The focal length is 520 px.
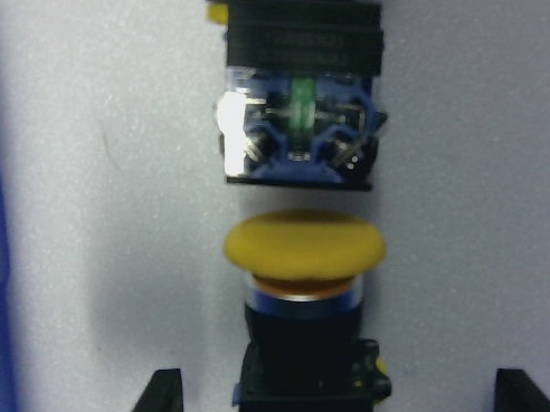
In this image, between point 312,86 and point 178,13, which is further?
point 178,13

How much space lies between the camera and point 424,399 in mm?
154

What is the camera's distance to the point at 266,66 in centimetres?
10.9

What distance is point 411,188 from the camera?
0.464 ft

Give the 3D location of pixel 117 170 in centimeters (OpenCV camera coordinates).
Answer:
(-4.3, -1.0, 14.3)

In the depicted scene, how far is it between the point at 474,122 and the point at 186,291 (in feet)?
0.305

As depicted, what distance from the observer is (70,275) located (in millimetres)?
150

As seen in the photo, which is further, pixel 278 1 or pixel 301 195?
pixel 301 195

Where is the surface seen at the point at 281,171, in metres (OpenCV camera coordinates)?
(0.001, -0.008, 0.116)

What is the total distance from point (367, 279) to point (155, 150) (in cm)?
6.9

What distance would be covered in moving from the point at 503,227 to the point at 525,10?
0.191 ft

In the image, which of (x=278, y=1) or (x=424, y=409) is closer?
(x=278, y=1)

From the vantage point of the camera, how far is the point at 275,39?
107 mm

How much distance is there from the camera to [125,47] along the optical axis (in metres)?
0.137

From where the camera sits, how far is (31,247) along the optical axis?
14.9 centimetres

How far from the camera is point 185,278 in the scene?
14.9cm

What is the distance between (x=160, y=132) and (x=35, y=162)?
0.115 ft

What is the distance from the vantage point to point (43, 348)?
0.507 feet

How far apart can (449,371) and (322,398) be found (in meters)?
0.050

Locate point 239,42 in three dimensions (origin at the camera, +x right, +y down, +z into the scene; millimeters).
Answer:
(-7, -34, 108)

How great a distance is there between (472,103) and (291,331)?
76mm
